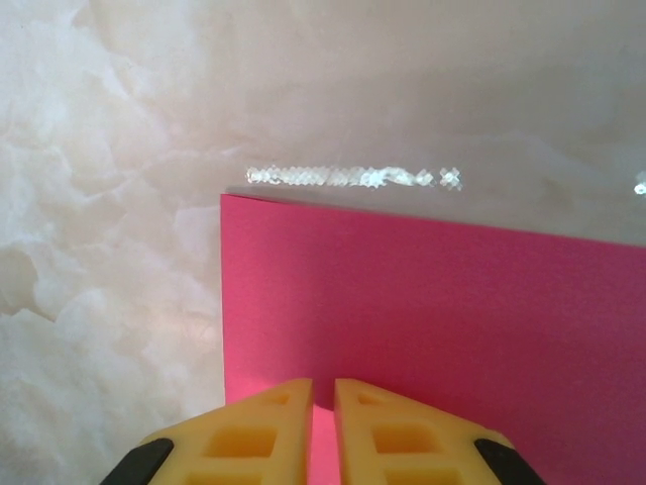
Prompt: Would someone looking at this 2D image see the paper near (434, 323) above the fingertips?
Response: Yes

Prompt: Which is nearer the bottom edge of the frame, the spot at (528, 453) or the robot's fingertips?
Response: The spot at (528, 453)

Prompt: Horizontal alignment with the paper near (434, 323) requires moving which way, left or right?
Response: Right

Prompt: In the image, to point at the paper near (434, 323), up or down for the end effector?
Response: Up

